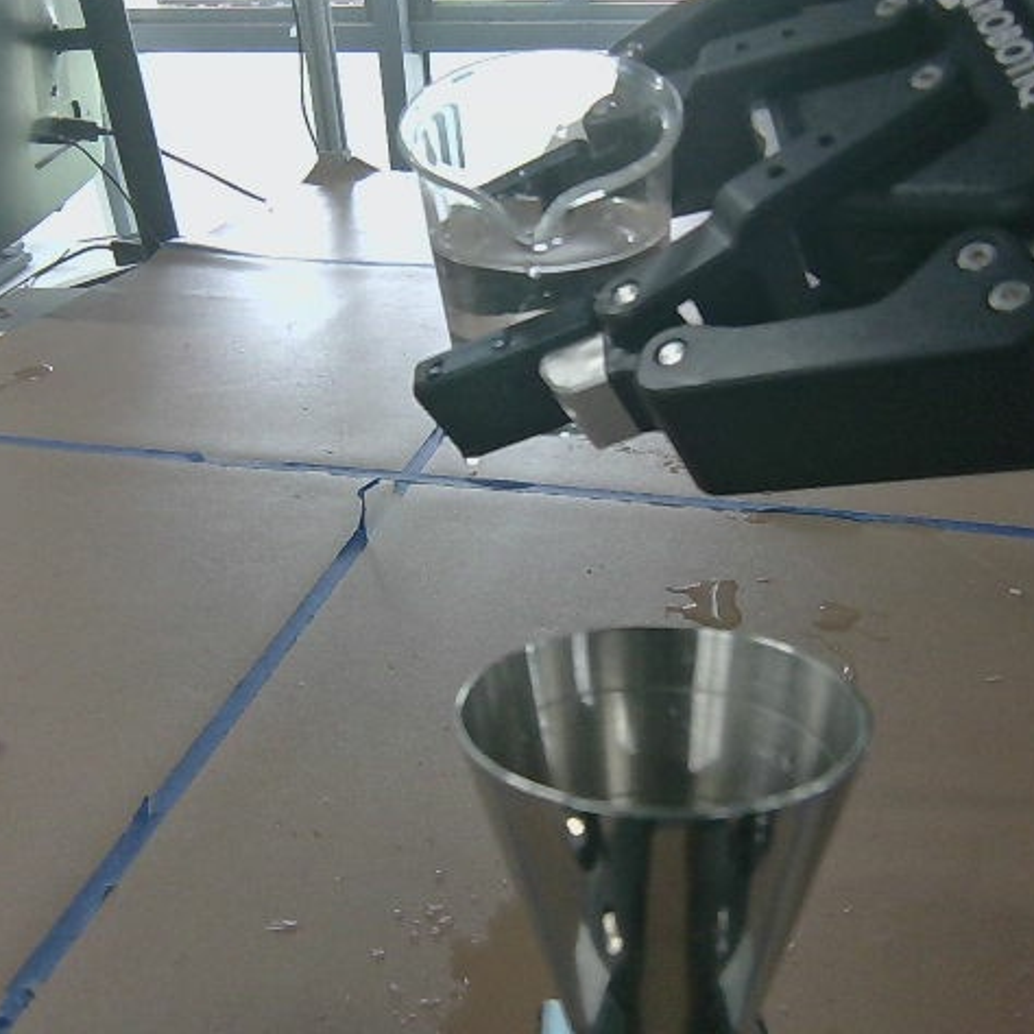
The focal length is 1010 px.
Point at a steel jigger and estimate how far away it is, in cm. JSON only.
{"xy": [666, 771], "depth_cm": 19.3}
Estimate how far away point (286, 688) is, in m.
0.429
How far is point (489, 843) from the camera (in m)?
0.355
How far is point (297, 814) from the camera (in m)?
0.367
